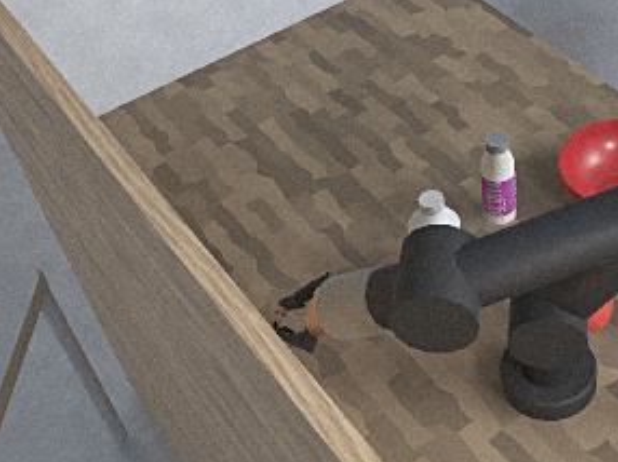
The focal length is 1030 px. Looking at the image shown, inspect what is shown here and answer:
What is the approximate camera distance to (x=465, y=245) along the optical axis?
970 millimetres

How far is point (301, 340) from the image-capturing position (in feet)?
3.61

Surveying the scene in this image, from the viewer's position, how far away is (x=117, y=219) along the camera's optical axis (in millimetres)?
961

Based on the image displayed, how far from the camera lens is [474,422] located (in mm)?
1157

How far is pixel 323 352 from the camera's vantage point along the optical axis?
126.6cm

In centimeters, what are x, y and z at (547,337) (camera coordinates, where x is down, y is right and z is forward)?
(11.1, 24.8, 104.5)

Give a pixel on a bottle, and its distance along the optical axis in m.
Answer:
[498,180], 1.310 m

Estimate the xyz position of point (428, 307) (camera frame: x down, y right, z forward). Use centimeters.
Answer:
(7.0, 11.0, 93.7)

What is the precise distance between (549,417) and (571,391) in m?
0.04

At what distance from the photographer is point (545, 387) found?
113.1cm

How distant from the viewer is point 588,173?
4.567 ft

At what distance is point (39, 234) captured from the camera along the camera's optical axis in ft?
7.96
